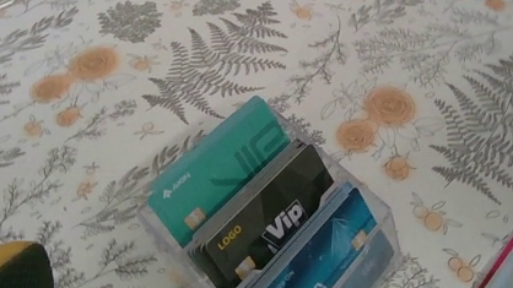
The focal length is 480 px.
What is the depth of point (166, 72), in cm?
41.0
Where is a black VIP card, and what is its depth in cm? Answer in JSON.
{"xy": [284, 199], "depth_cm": 27.3}
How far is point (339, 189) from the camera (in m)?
0.279
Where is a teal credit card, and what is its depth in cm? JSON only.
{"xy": [196, 186], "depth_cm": 26.8}
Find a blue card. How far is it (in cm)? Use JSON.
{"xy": [319, 254], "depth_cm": 26.2}
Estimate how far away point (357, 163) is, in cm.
34.9
